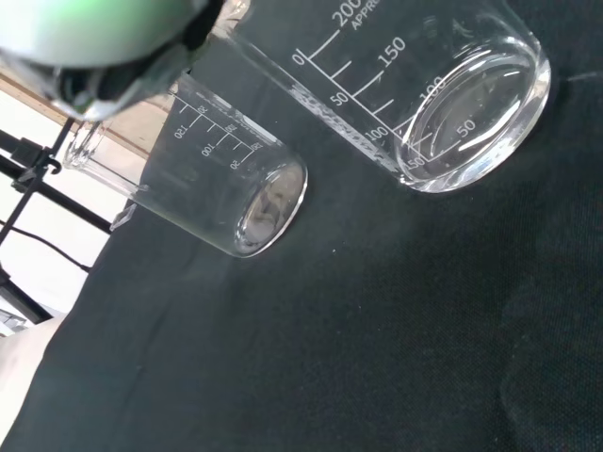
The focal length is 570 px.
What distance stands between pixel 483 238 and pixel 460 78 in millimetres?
48

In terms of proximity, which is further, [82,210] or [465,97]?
[82,210]

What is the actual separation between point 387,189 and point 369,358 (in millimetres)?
70

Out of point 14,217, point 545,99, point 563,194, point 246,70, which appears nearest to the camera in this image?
point 563,194

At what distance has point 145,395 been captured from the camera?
0.304 meters

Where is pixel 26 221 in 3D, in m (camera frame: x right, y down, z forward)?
(-0.924, -0.019, 1.938)

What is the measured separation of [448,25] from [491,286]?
7.4 centimetres

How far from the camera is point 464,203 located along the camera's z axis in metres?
0.184

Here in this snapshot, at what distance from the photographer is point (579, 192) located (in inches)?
5.97

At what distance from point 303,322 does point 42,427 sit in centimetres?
28.7

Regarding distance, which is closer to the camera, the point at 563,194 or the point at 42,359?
the point at 563,194

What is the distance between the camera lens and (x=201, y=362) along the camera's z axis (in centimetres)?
27.3

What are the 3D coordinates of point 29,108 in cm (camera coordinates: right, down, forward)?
(-89.3, -38.8, 189.3)

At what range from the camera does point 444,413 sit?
0.492ft

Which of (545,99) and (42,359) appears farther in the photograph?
(42,359)

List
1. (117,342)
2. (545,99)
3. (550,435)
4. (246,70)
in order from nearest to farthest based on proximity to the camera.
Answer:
(550,435)
(545,99)
(117,342)
(246,70)

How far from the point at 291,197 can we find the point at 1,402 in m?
0.465

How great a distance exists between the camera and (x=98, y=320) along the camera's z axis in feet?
1.454

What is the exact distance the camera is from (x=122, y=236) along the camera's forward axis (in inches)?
20.54

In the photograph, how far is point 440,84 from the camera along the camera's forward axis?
0.171 meters

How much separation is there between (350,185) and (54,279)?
6.820 feet

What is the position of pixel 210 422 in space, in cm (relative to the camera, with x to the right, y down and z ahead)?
(-3.9, 8.1, 23.9)

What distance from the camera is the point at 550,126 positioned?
172 mm
